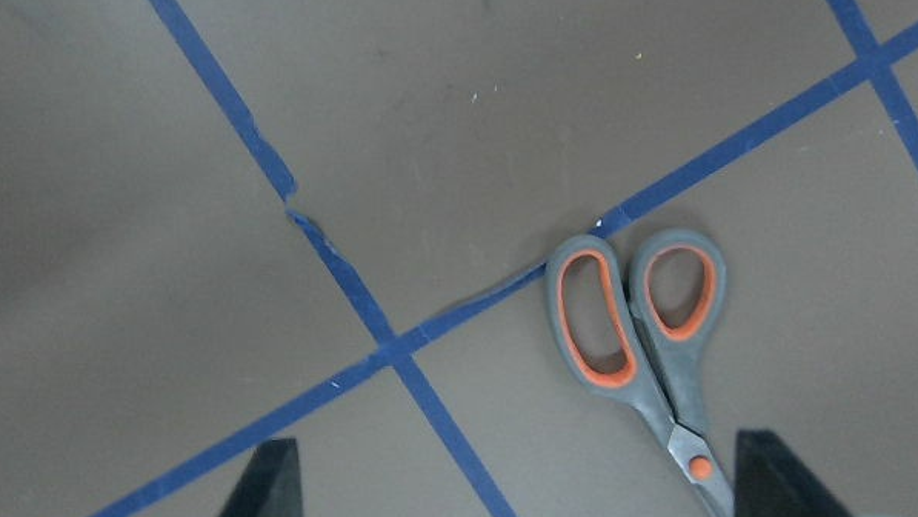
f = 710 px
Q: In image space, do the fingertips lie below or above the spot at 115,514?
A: above
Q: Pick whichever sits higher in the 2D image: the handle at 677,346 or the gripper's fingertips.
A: the handle at 677,346
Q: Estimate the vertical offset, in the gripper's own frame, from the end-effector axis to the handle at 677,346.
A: down 0.026 m
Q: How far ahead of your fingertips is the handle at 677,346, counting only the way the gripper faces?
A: 0.151 m
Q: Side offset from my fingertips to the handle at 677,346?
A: right 0.082 m
